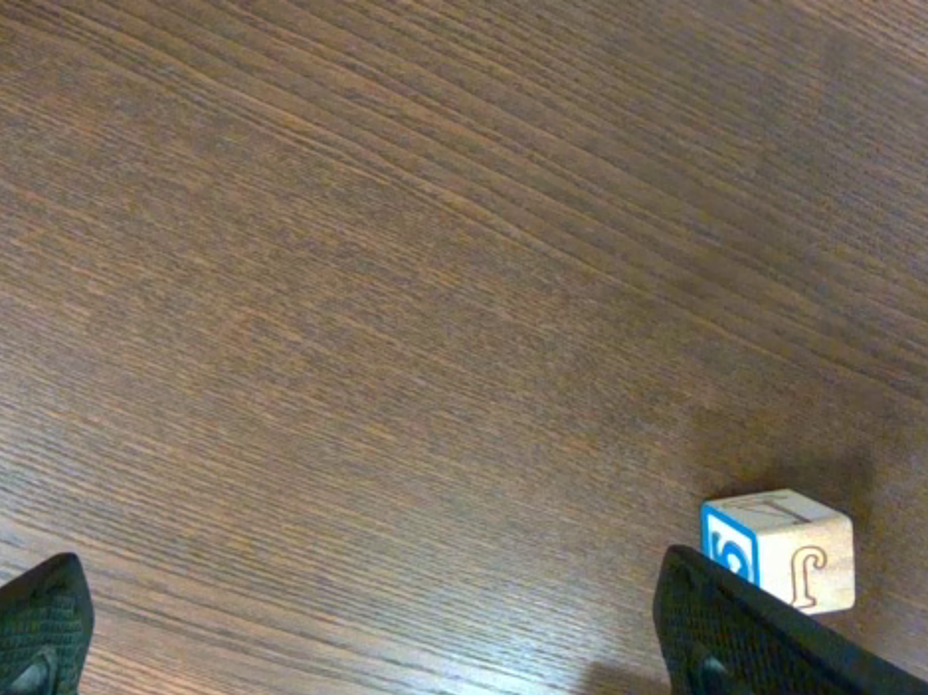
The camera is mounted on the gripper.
[request] How far do I shift left or right to line up with the cube (centimetres)?
[reply] 12.0cm to the right to line up with the cube.
[request] How much more must the gripper move forward for its fingers to be level with the cube (centimetres)?
[reply] About 7.9cm, forward only.
